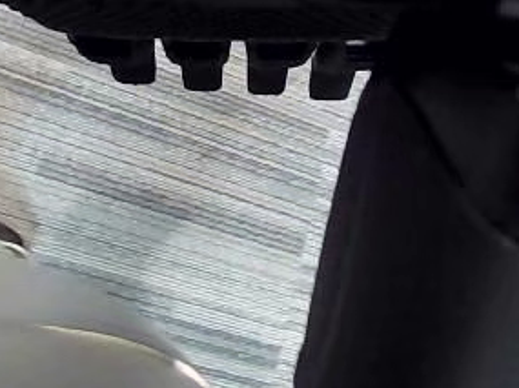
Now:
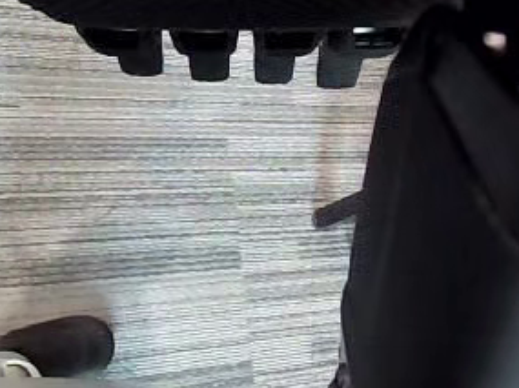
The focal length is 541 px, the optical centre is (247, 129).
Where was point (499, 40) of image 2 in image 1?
moved
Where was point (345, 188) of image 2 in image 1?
hidden
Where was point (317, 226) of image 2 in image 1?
hidden
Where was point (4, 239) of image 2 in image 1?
[102, 148]
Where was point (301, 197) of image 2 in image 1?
hidden
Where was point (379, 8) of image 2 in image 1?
on the gripper
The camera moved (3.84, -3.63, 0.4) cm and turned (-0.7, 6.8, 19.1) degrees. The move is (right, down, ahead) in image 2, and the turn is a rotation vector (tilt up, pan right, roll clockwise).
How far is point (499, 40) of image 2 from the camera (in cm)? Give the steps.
In image 1: it moved, so can't triangulate
Depth by eye ≈ 5.3 cm
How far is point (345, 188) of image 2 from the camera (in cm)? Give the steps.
In image 1: hidden, so can't triangulate
Depth by eye ≈ 66.5 cm
